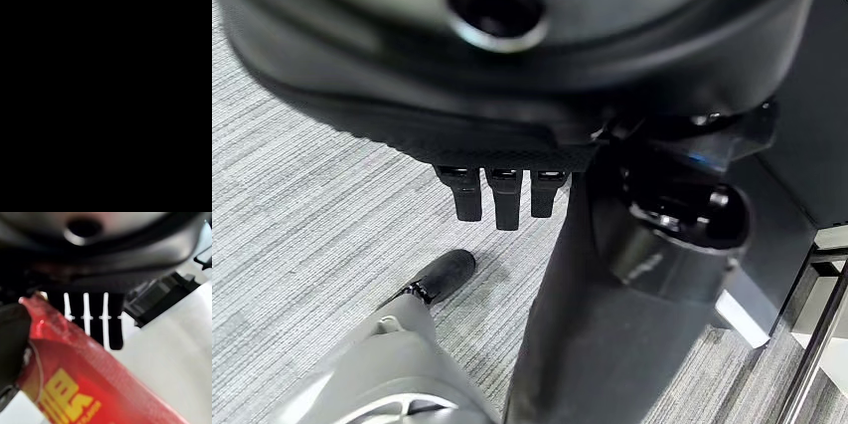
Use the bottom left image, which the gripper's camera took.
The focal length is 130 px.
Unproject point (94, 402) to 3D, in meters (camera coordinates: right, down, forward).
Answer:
(-0.006, 0.044, 0.069)

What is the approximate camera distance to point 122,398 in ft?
0.227

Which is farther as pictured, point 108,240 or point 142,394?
point 142,394

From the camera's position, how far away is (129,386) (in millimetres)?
74

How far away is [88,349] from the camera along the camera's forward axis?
7.7 cm

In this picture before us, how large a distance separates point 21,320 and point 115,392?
0.060m

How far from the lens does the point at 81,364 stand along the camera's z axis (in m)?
0.073

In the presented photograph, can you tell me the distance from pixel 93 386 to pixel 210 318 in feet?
1.019

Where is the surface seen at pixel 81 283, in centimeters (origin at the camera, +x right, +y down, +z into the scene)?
(-1.1, -1.6, 6.2)

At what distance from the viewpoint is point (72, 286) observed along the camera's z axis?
0.214 feet

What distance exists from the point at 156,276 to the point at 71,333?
0.054m

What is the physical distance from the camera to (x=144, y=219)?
4.5cm

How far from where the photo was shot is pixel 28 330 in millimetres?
64

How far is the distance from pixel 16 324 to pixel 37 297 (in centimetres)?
3.3

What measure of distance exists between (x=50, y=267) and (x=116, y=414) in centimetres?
7.6

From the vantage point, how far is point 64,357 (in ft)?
0.243

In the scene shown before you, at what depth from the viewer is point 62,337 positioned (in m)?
0.077

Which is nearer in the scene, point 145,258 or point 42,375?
point 145,258

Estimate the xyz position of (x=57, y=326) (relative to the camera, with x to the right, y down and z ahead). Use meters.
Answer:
(-0.030, 0.005, 0.079)
